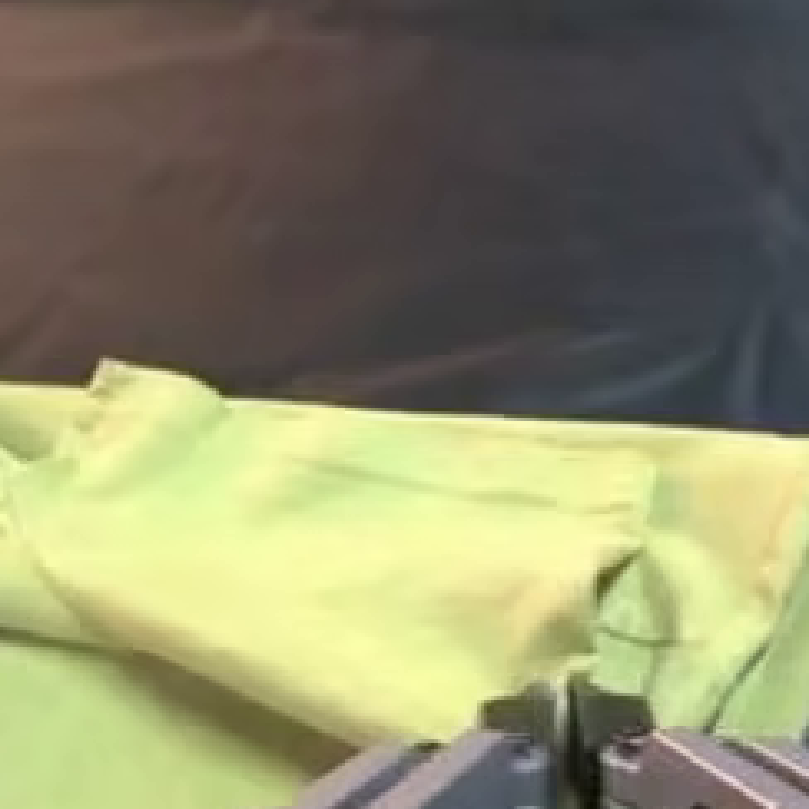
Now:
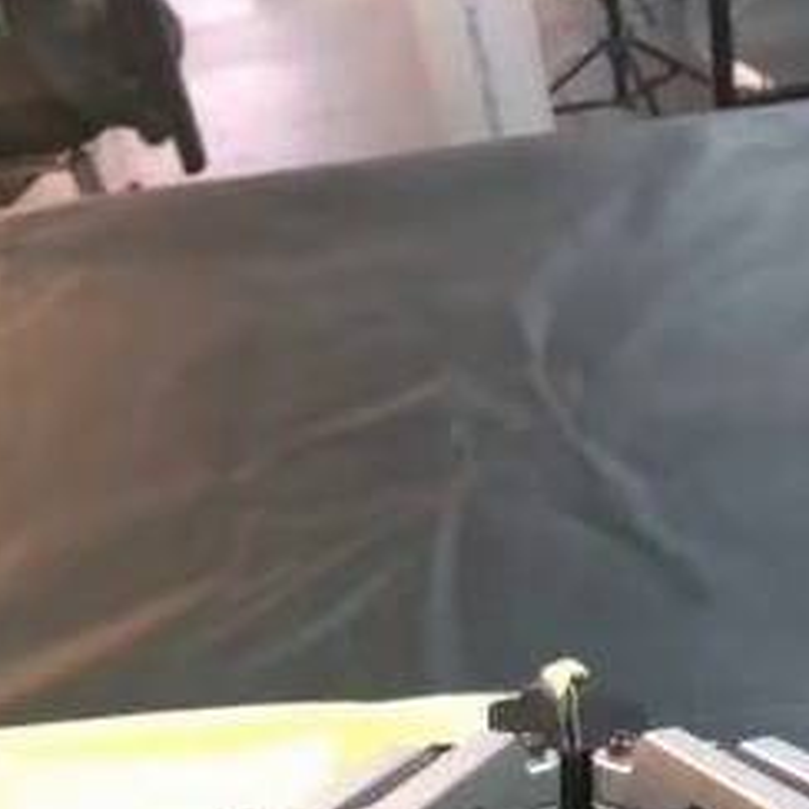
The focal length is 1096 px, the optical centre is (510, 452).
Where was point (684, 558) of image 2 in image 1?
out of view
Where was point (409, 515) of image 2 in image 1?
[720, 312]
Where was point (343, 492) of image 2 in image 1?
[664, 282]
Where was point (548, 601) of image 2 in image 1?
out of view
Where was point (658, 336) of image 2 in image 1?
out of view
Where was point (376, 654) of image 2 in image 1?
[684, 417]
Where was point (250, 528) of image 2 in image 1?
[583, 296]
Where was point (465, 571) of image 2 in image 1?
[764, 367]
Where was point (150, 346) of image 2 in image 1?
[497, 122]
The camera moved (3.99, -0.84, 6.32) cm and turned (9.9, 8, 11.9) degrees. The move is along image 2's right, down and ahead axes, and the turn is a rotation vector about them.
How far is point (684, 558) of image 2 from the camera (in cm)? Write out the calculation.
In image 1: out of view, so can't triangulate
Depth by eye ≈ 26.1 cm
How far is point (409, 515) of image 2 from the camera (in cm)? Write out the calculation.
In image 1: (720, 312)
Lens distortion: small
Without the rotation = (720, 312) rotated by (-9.9, -8, -11.9) degrees = (551, 478)
Parallax in x = 551 − 409 = 142 px
Pixels from centre = 551 − 510 = 41 px
Depth = (focal length × move right − pixels from centre × move ahead) / parallax = (1096 × 3.99 − 41 × 6.32) / 142 = (4373.04 − 259.12) / 142 = 4113.92 / 142 = 29.0 cm
